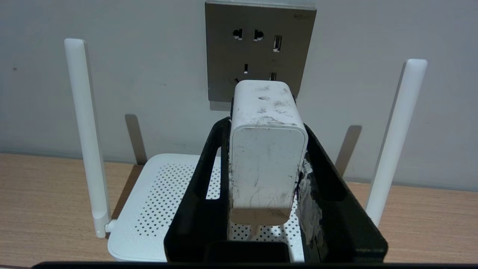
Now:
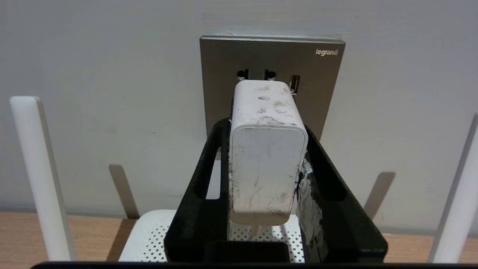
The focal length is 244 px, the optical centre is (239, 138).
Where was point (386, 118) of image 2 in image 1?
[352, 77]
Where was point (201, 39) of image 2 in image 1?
[206, 3]
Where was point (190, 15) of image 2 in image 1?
out of view
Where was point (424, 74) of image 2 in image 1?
[381, 39]
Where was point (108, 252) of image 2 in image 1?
[123, 187]
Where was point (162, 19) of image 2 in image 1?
out of view
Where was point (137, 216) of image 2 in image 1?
[145, 161]
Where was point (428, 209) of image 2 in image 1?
hidden
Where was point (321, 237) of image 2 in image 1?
on the gripper
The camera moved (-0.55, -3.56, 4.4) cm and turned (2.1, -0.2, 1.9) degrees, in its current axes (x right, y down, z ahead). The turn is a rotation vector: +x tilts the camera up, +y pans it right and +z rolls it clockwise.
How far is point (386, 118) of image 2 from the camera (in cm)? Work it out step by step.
In image 1: (352, 77)
Lens distortion: small
With the camera's turn undone = (352, 77) rotated by (-2.1, 0.2, -1.9) degrees = (350, 83)
Shift in x = 350 − 386 = -36 px
Pixels from centre = 350 − 239 = 111 px
Depth = (focal length × move right − pixels from centre × move ahead) ÷ shift = (244 × (-0.55) − 111 × 4.4) ÷ (-36) = (-134.2 − 488.4) ÷ (-36) = -622.6 ÷ (-36) = 17.3 cm
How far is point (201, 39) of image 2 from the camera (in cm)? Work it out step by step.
In image 1: (206, 3)
Lens distortion: small
With the camera's turn undone = (206, 3) rotated by (-2.1, 0.2, -1.9) degrees = (203, 16)
Shift in y = 16 − 39 = -23 px
Pixels from centre = 16 − 138 = -122 px
Depth = (focal length × move down − pixels from centre × move ahead) ÷ shift = (244 × (-3.56) − (-122) × 4.4) ÷ (-23) = (-868.64 − (-536.8)) ÷ (-23) = -331.84 ÷ (-23) = 14.4 cm
